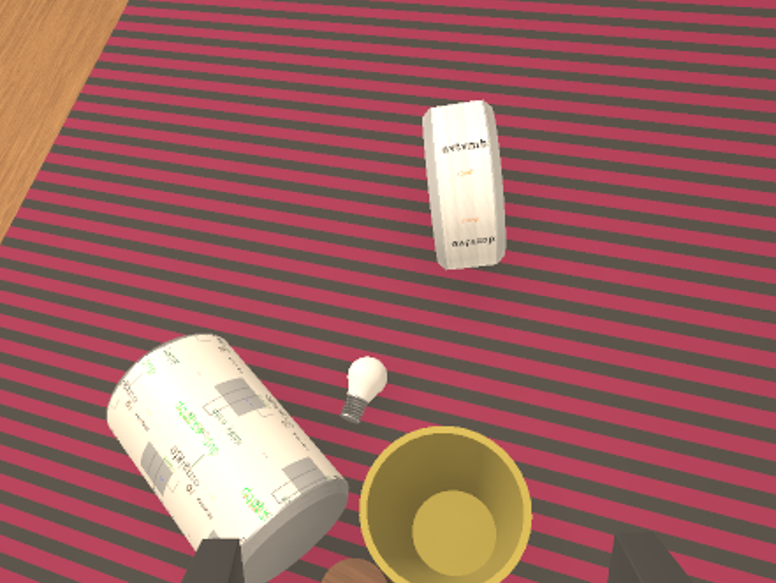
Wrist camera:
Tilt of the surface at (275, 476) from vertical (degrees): 64
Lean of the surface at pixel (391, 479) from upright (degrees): 7
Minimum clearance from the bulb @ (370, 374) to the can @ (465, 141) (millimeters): 61
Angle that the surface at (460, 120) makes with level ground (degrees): 15
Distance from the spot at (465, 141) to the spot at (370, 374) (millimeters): 125
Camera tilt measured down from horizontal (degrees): 63
